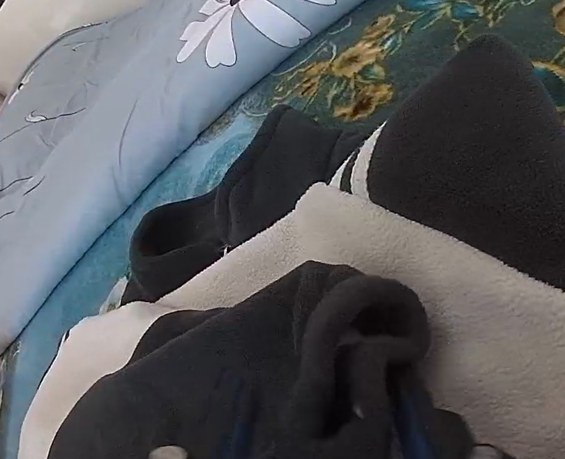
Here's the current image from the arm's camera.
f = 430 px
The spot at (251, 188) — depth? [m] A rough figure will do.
0.24
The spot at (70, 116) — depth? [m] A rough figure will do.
0.95
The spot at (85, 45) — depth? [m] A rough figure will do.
1.17
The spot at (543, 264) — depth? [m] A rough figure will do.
0.10
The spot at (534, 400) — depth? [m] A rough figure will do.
0.09
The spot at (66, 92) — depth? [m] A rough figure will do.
1.01
